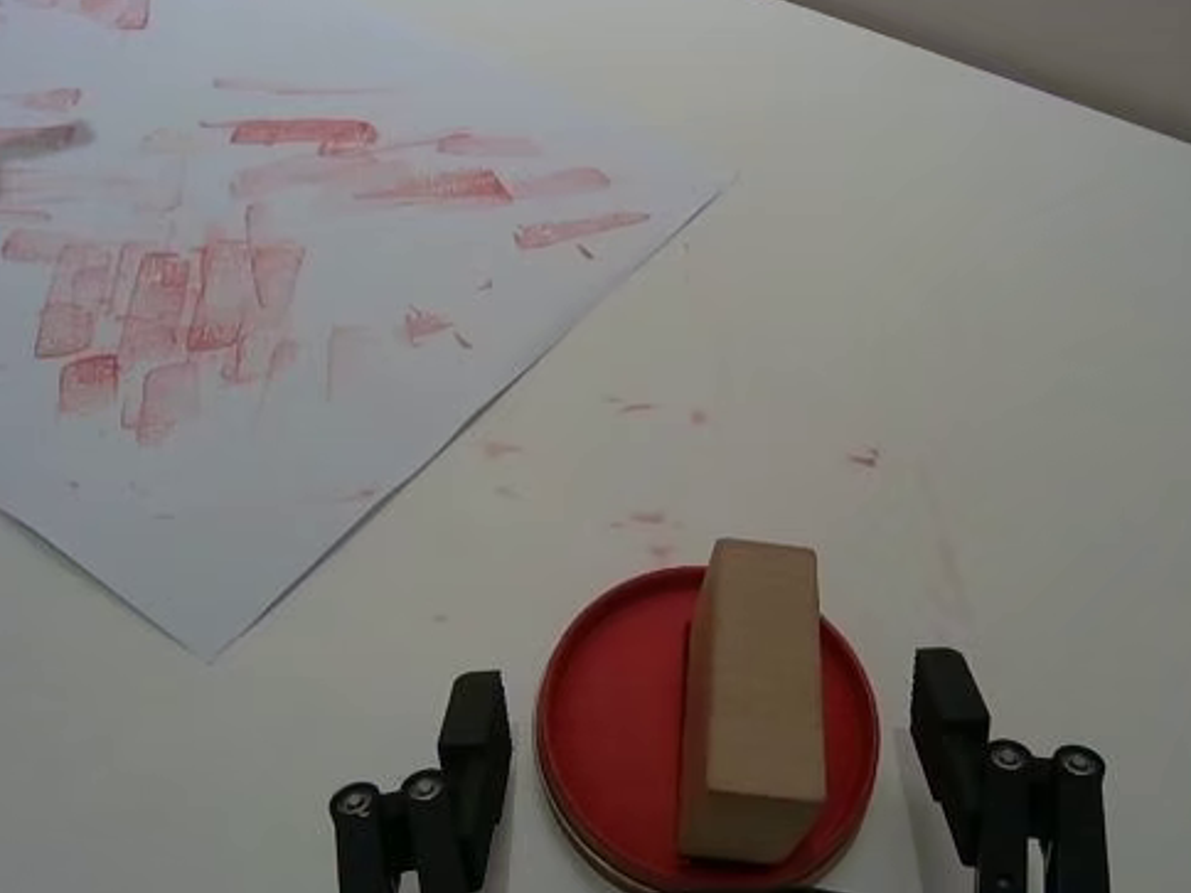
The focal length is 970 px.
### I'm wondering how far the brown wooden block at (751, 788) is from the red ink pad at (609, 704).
about 4.9 cm

